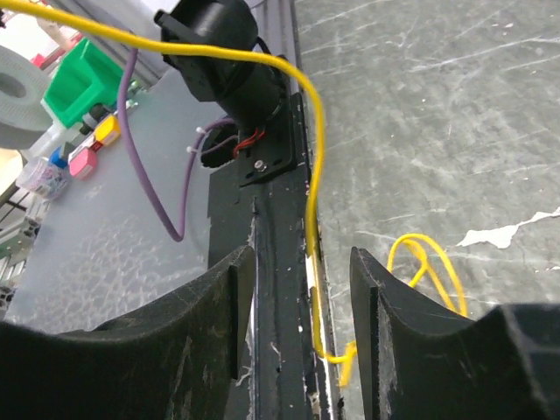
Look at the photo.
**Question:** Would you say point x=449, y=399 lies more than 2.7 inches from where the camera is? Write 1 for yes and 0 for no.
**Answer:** 0

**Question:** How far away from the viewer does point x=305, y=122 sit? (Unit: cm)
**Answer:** 42.0 centimetres

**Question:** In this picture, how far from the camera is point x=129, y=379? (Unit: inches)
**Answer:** 2.1 inches

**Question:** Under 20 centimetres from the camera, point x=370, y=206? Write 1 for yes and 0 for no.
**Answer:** 0

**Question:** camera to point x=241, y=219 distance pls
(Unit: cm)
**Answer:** 38.8 centimetres

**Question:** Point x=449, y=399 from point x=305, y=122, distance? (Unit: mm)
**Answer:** 393 millimetres

